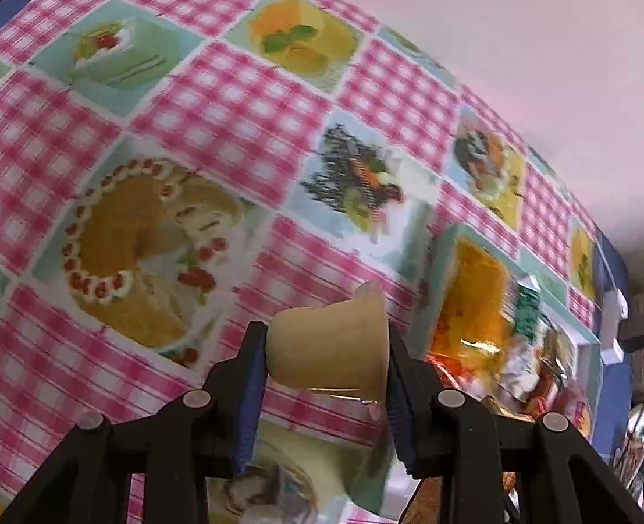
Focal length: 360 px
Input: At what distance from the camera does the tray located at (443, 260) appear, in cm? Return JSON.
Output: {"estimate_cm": 25.3}
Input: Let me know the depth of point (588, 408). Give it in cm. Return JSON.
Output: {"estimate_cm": 26.3}
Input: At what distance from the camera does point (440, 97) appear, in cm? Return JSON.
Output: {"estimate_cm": 34.3}
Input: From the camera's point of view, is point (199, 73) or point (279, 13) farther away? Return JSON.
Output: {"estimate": "point (279, 13)"}
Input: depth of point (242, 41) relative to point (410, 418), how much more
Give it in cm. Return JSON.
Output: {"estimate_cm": 18.9}
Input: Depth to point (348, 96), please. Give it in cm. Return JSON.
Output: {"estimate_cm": 29.4}
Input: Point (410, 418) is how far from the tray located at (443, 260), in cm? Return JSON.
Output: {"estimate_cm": 19.5}
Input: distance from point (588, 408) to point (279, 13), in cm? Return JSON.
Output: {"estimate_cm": 50.1}
